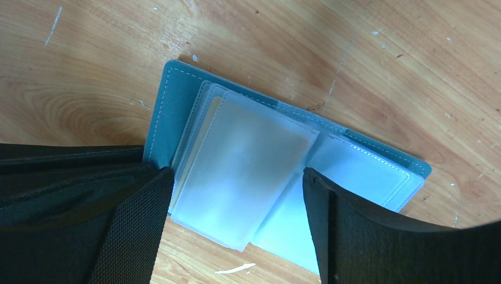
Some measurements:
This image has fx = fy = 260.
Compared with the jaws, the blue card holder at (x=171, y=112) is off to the left.
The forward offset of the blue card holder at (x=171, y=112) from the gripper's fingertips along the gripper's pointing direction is 0.015 m.
